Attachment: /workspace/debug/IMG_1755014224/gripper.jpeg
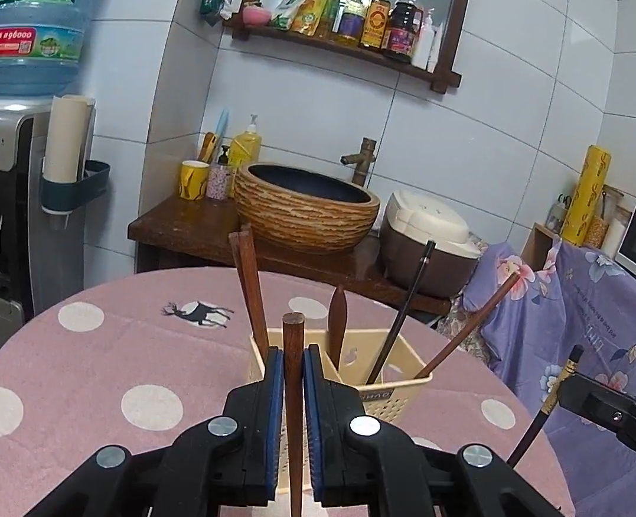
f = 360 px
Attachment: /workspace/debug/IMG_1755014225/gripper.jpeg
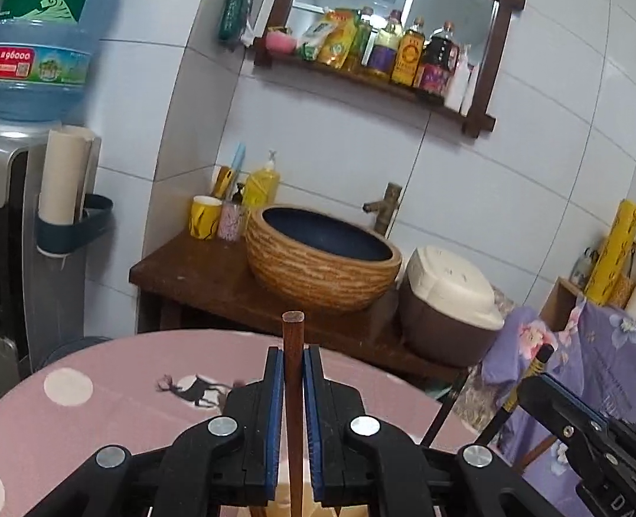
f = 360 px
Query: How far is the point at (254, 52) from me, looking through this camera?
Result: About 94.3 cm.
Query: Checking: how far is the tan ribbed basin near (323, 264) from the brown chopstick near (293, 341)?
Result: About 60.2 cm.
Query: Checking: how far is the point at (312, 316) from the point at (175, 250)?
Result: About 38.8 cm.
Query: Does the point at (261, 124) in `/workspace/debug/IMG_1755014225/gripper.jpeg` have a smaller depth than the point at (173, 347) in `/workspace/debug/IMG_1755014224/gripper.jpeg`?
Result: No.
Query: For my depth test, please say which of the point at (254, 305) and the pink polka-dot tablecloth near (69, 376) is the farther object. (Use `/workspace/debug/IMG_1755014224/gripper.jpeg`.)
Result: The pink polka-dot tablecloth near (69, 376).
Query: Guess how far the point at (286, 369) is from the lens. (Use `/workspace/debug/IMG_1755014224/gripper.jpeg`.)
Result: About 11.4 cm.
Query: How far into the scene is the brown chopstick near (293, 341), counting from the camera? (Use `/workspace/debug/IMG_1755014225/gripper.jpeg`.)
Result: About 11.4 cm.
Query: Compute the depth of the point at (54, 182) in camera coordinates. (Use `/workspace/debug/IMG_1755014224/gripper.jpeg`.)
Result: About 55.2 cm.
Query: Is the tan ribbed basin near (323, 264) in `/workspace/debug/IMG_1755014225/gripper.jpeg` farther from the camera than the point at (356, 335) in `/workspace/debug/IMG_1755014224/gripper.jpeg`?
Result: Yes.
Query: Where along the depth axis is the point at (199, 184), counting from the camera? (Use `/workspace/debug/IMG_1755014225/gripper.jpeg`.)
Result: About 100.4 cm.
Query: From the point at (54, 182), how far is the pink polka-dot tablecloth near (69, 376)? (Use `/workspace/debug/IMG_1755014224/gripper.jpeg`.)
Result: About 42.5 cm.
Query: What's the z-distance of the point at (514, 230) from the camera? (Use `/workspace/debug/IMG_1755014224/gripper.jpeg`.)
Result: About 125.8 cm.
